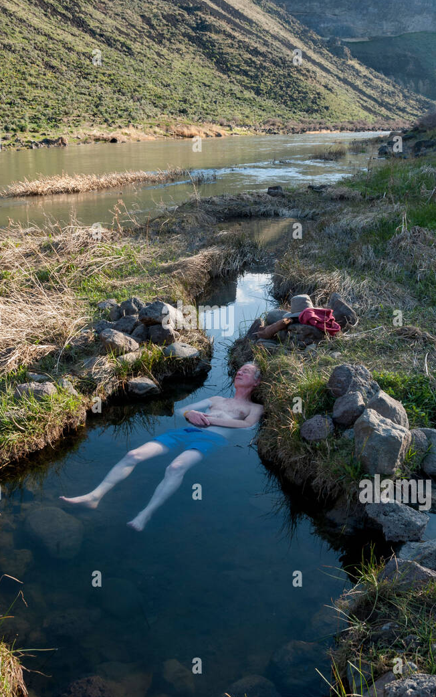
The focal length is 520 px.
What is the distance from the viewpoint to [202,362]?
7.37 m

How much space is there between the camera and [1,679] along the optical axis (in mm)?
2955

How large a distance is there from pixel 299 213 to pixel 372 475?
1176 cm

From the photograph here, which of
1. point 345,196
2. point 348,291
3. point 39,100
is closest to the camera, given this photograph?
point 348,291

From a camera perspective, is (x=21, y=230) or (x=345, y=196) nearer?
(x=21, y=230)

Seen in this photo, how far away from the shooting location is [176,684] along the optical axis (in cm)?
319

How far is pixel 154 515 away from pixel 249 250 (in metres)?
8.55

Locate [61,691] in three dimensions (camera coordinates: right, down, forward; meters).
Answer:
(-0.95, 2.07, 3.13)

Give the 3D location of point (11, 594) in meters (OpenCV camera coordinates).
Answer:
(-1.53, 1.82, 3.83)

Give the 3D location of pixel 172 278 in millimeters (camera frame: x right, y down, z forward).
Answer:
(-832, -1283, 9587)

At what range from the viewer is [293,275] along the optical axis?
31.5 feet

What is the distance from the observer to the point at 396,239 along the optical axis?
989cm

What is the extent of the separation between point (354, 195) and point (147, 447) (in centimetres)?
1182

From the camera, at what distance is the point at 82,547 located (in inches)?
168

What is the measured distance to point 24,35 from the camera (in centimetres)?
4717

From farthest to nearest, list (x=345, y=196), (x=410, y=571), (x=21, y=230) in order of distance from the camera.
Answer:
(x=345, y=196)
(x=21, y=230)
(x=410, y=571)

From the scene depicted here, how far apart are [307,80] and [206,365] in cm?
7216

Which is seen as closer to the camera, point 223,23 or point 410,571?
point 410,571

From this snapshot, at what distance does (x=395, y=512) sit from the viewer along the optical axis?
4258 mm

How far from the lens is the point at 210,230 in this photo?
1328 cm

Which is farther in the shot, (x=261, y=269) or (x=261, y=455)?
(x=261, y=269)

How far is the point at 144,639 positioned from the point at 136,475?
1.85 m

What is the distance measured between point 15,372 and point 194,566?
3403 mm
